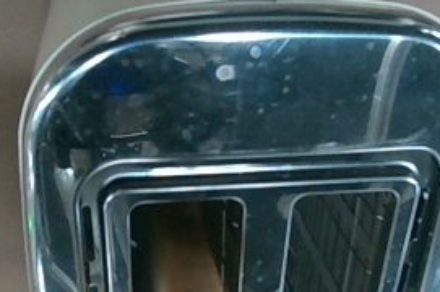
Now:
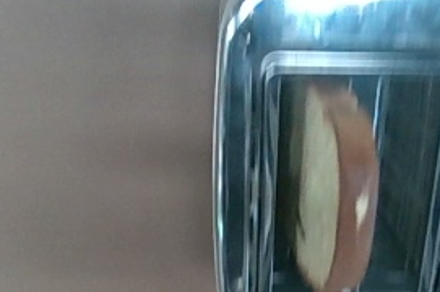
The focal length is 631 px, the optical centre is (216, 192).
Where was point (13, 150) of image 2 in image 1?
out of view
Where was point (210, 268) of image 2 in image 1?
out of view
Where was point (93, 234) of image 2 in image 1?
out of view
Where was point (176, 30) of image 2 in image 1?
out of view
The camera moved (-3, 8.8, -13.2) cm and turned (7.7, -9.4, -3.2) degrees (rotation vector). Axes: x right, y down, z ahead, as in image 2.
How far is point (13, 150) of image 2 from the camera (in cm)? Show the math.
Same point in image 1: out of view, so can't triangulate
Depth by eye ~ 53.4 cm
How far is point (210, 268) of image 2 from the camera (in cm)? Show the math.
Same point in image 1: out of view, so can't triangulate
Depth by eye ~ 57.5 cm
